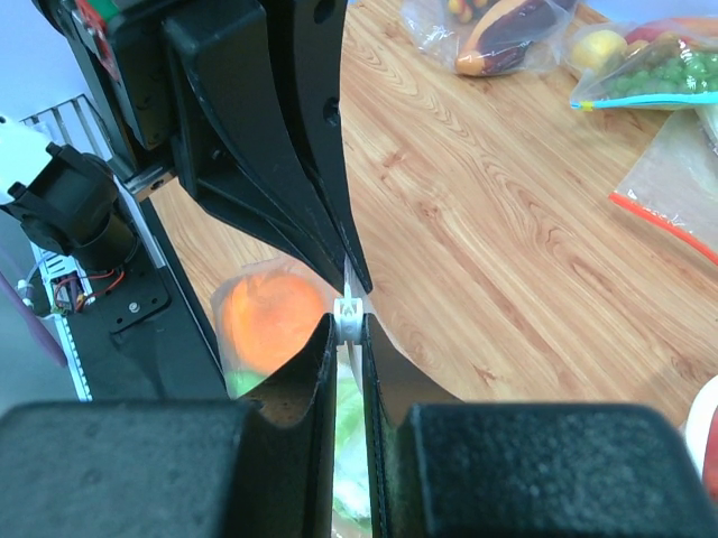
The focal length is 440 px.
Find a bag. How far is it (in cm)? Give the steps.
Location: (477, 38)
Edge pixels: (412, 38), (562, 38)
Span in pixels = 562 - 412 = 150 px
True span ≈ 20.4 cm
Distance from the camera = focal length · true span / span in pixels = 440 · 20.4 / 150 = 59.8 cm
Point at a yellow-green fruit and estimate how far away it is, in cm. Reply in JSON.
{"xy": [599, 45], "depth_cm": 54.2}
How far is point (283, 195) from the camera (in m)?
0.139
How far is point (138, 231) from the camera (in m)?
0.515
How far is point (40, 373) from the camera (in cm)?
44.1
